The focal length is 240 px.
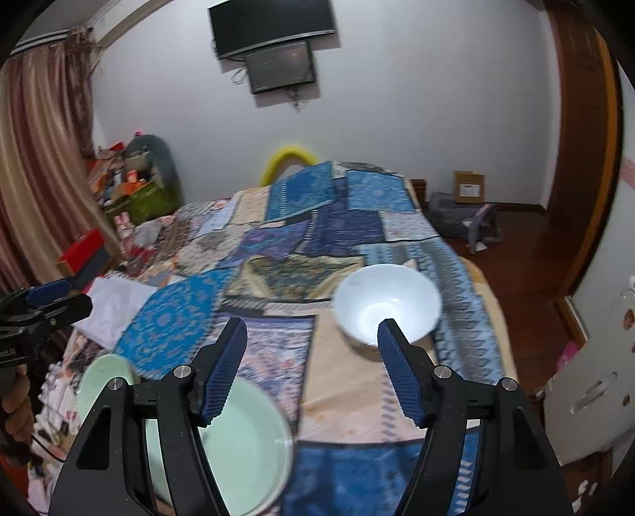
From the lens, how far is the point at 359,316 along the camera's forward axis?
346mm

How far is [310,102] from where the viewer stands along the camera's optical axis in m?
1.254

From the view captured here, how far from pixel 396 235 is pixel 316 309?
286mm

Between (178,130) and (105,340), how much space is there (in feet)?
4.883

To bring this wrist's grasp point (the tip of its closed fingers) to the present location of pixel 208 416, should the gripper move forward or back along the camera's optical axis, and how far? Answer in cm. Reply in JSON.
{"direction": "back", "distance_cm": 6.7}

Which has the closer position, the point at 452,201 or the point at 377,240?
the point at 377,240

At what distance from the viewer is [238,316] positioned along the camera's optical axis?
0.376 meters

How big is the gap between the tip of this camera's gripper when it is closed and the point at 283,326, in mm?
237

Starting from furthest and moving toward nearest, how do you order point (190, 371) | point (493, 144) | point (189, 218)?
point (493, 144)
point (189, 218)
point (190, 371)

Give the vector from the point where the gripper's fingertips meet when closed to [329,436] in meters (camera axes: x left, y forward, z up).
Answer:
(-0.020, 0.090, -0.151)

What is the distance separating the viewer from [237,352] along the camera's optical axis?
9.8cm

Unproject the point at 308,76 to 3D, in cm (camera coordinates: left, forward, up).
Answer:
(1.2, 109.6, 106.3)

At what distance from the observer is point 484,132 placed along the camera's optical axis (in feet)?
3.826

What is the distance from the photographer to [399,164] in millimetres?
1440

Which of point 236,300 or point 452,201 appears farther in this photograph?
point 452,201

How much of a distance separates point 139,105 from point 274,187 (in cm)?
155.3

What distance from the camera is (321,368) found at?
0.287 meters

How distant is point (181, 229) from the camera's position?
1.033m

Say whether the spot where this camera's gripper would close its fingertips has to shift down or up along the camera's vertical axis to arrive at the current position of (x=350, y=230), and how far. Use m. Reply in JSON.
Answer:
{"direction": "up", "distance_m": 0.114}

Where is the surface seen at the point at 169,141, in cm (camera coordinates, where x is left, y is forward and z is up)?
(105.1, 144.5, 91.3)

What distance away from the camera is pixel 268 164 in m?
1.540

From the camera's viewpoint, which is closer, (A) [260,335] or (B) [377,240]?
(A) [260,335]

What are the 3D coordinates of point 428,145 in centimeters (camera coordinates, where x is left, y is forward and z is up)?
(-76.4, 132.1, 76.8)

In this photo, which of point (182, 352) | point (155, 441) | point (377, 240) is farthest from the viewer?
point (377, 240)

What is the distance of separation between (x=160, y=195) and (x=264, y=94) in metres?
1.010

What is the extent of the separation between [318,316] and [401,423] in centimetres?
19.4
